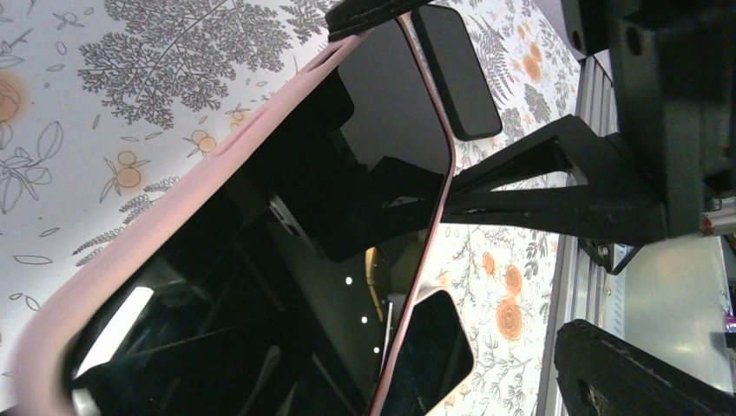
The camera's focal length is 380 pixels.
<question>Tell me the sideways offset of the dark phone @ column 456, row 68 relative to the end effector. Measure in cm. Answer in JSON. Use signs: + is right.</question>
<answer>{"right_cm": 8.4}</answer>
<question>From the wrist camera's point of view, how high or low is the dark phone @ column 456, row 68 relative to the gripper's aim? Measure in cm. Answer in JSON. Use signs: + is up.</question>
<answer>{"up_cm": 3.7}</answer>
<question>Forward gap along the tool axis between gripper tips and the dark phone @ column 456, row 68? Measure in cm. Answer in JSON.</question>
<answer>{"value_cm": 34.6}</answer>
